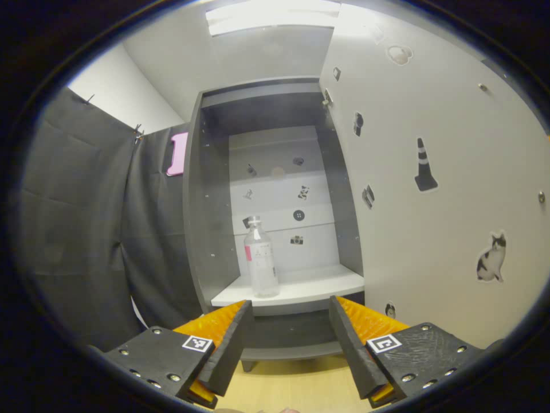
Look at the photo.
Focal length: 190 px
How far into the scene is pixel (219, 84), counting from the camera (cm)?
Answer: 183.7
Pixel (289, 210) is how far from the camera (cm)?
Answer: 67.2
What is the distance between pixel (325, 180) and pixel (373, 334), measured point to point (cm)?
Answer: 65.6
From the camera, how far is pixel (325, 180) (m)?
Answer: 0.680
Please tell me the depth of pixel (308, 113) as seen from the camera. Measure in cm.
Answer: 58.7
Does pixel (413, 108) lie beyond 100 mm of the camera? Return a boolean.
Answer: True
